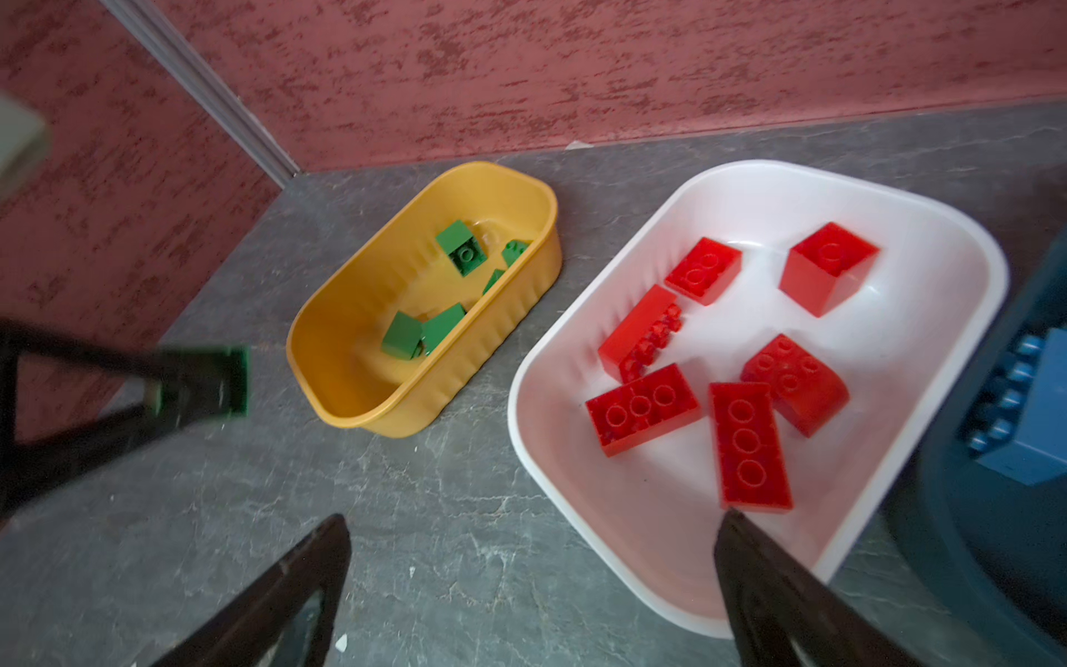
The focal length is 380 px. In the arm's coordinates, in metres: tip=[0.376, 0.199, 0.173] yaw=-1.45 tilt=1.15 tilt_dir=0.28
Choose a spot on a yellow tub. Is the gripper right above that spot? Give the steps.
Yellow tub: at (353, 309)
Going straight down, the gripper lands at: (620, 586)
Error right in the image ≈ -0.221 m
Error up in the image ≈ 0.221 m
Image right, in the arm's axes = (cos(yaw), sin(yaw)) = (cos(-1.45), sin(-1.45)) = (0.121, -0.993)
Image up, in the arm's axes = (-sin(yaw), cos(yaw)) = (0.993, 0.121)
Move = error right * image right + error up * image up = -0.221 * (0.121, -0.993) + 0.221 * (0.993, 0.121) = (0.193, 0.246) m
New position = tip + move = (0.376, 0.199) + (0.193, 0.246) = (0.569, 0.445) m
Length of the move = sqrt(0.193^2 + 0.246^2) = 0.313 m
Lined up (within 0.02 m)? 0.313 >= 0.02, so no
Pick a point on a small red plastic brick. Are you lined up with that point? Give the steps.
Small red plastic brick: at (650, 406)
Going straight down, the gripper lands at: (620, 586)
Error right in the image ≈ 0.037 m
Error up in the image ≈ 0.085 m
Image right, in the arm's axes = (cos(yaw), sin(yaw)) = (cos(-1.45), sin(-1.45)) = (0.121, -0.993)
Image up, in the arm's axes = (-sin(yaw), cos(yaw)) = (0.993, 0.121)
Move = error right * image right + error up * image up = 0.037 * (0.121, -0.993) + 0.085 * (0.993, 0.121) = (0.089, -0.026) m
New position = tip + move = (0.376, 0.199) + (0.089, -0.026) = (0.465, 0.173) m
Length of the move = sqrt(0.089^2 + (-0.026)^2) = 0.093 m
Lined up (within 0.02 m)? 0.093 >= 0.02, so no
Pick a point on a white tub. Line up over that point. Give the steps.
White tub: at (898, 339)
Going straight down, the gripper lands at: (620, 586)
Error right in the image ≈ 0.183 m
Error up in the image ≈ 0.107 m
Image right, in the arm's axes = (cos(yaw), sin(yaw)) = (cos(-1.45), sin(-1.45)) = (0.121, -0.993)
Image up, in the arm's axes = (-sin(yaw), cos(yaw)) = (0.993, 0.121)
Move = error right * image right + error up * image up = 0.183 * (0.121, -0.993) + 0.107 * (0.993, 0.121) = (0.128, -0.169) m
New position = tip + move = (0.376, 0.199) + (0.128, -0.169) = (0.504, 0.030) m
Length of the move = sqrt(0.128^2 + (-0.169)^2) = 0.212 m
Lined up to begin with (within 0.02 m)? 0.212 >= 0.02, so no
